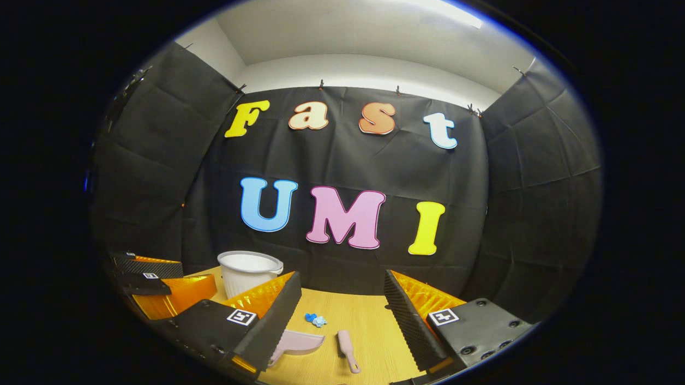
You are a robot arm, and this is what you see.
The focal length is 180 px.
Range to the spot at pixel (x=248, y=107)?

Roughly 94.9 cm from the viewpoint.

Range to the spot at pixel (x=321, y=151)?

Roughly 86.1 cm from the viewpoint.

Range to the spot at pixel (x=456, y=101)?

Roughly 97.3 cm from the viewpoint.

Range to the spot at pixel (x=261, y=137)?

Roughly 89.7 cm from the viewpoint.

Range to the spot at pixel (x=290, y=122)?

Roughly 90.9 cm from the viewpoint.

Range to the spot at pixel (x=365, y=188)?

Roughly 82.1 cm from the viewpoint.

